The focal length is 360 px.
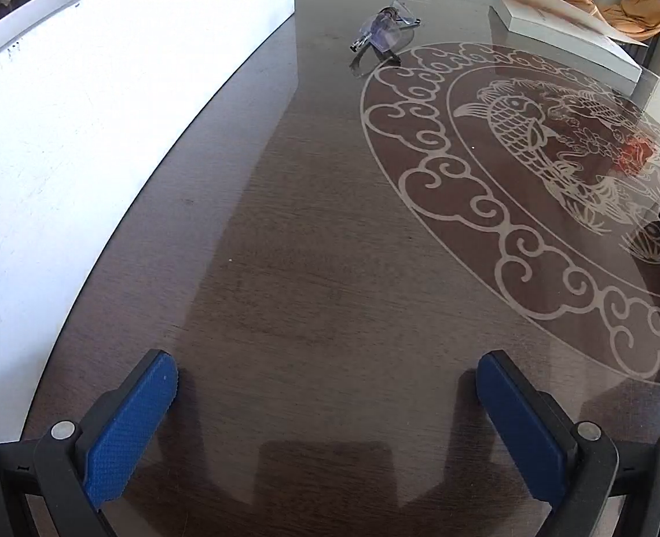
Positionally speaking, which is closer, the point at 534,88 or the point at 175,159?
the point at 175,159

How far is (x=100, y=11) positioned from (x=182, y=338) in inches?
5.33

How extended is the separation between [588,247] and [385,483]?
5.75 inches

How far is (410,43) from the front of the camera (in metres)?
0.266

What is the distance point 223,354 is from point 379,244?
2.96 inches

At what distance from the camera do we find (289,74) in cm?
22.6

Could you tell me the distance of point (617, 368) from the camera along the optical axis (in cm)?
11.3

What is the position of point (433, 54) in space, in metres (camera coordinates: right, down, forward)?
(0.089, -0.180, 0.254)

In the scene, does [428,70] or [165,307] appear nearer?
[165,307]

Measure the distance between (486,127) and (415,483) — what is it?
0.197 meters

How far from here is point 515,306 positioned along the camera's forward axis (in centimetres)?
13.1

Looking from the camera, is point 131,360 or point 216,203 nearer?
point 131,360

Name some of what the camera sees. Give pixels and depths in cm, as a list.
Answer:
- long white board [73, 94]: 9.8 cm
- dark wooden table [276, 227]: 15.0 cm

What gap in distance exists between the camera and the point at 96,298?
0.130m

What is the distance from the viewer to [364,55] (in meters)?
0.246

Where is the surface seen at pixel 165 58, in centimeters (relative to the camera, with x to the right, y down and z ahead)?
(-8.5, -10.8, 14.7)

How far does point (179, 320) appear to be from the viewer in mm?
127

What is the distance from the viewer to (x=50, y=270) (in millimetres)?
109
